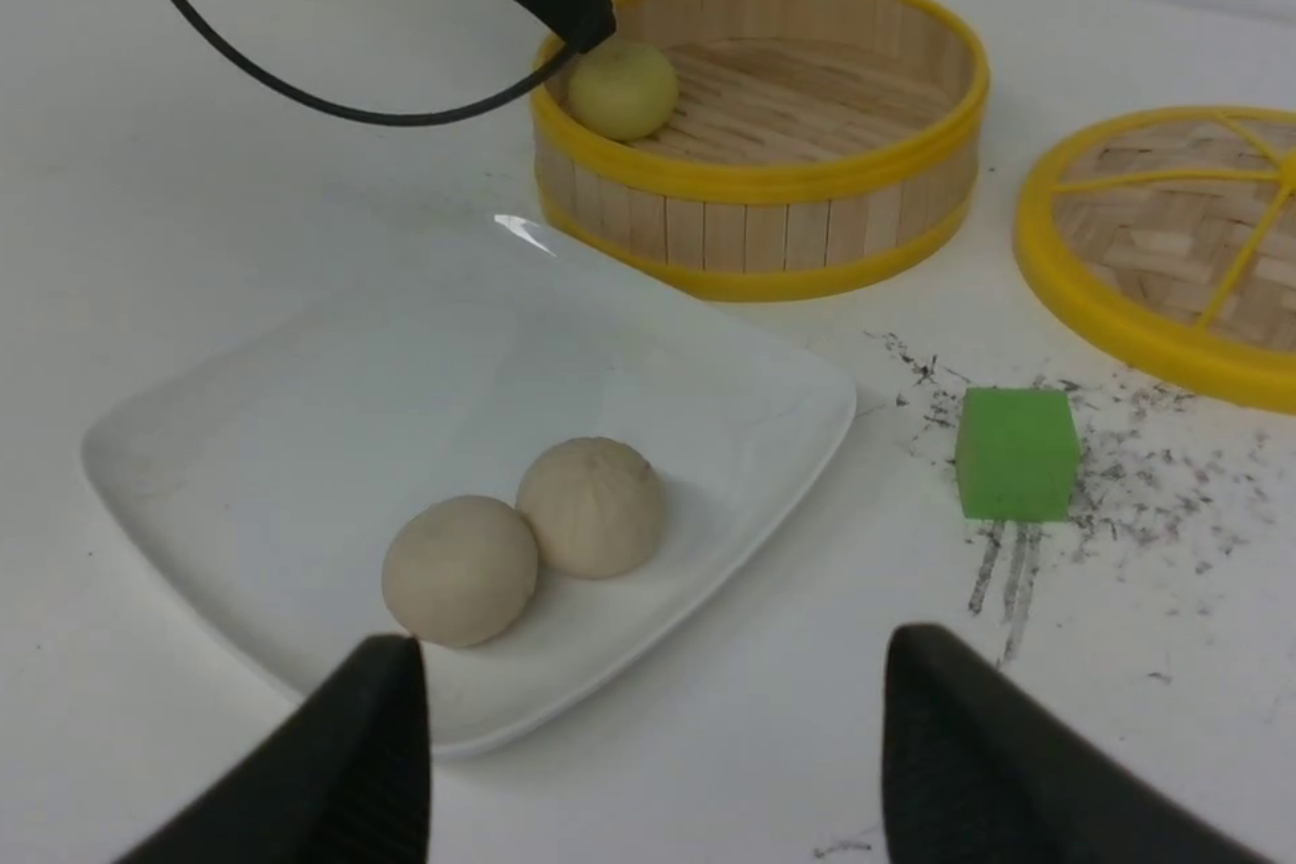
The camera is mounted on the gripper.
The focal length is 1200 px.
- Check whether the cube at <1018, 443> measures more than 10 cm from side to side.
Options: Yes | No
- No
- What distance separates the cube at <1018, 443> from the camera?
Options: 21 cm | 84 cm | 42 cm | 166 cm
- 42 cm
- Estimate depth: the plate at <509, 347>.
Options: 24 cm | 249 cm | 53 cm | 115 cm
- 53 cm
